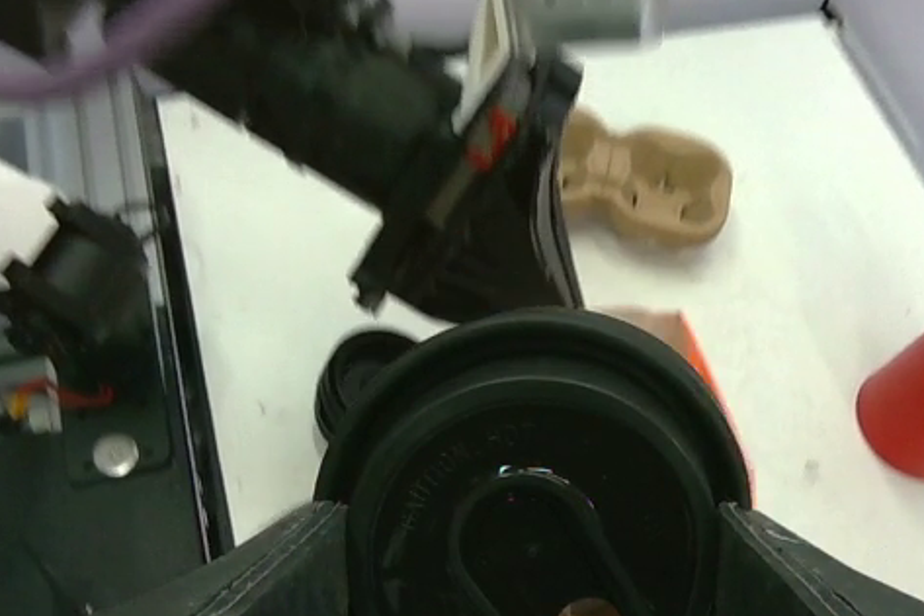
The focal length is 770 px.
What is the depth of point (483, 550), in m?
0.141
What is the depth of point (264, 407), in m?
0.576
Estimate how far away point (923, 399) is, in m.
0.567
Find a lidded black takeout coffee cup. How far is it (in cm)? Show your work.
Pixel: (501, 458)
Edges: (347, 565), (746, 479)
Span in pixels = √((746 - 347)² + (565 - 479)²) = 408 px
Real span ≈ 7.5 cm
Distance from the camera = focal length × real span / span in pixels = 770 × 7.5 / 408 = 14.2 cm
